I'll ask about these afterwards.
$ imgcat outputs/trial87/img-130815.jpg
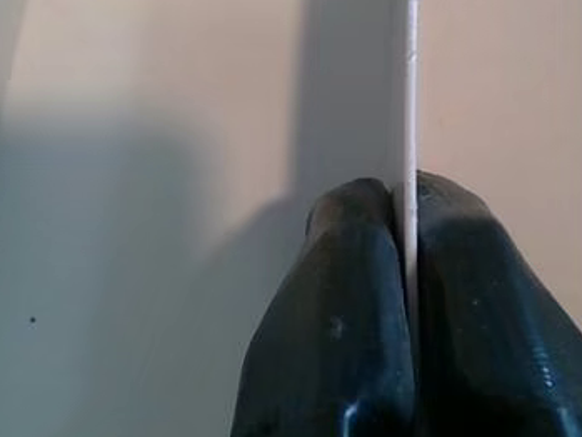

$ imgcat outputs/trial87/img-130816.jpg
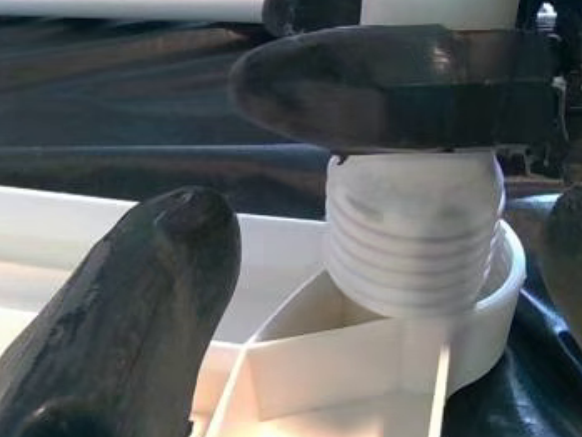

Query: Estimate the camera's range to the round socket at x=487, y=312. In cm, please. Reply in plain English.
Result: Approximately 19.4 cm.
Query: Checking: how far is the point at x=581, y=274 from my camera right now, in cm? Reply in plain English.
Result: Somewhere near 8.9 cm.
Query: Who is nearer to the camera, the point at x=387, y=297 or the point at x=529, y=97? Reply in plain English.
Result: That would be the point at x=529, y=97.
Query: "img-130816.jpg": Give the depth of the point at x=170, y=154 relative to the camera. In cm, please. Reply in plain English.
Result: About 31.6 cm.
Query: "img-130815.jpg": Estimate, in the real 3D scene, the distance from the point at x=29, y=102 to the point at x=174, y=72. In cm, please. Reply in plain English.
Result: Estimated: 3.0 cm.
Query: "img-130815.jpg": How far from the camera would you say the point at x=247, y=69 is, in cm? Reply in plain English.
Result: I'd estimate 12.9 cm.
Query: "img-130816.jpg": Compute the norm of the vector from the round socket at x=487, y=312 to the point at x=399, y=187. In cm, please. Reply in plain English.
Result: Best guess: 5.2 cm.
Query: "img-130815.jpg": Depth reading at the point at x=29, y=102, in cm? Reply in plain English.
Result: The point at x=29, y=102 sits about 13.5 cm away.
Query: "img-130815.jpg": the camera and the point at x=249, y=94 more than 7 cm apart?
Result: yes
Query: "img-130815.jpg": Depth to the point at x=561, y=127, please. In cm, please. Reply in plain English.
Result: The depth is 11.6 cm.
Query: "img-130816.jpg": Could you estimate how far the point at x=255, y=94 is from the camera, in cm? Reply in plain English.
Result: About 13.1 cm.
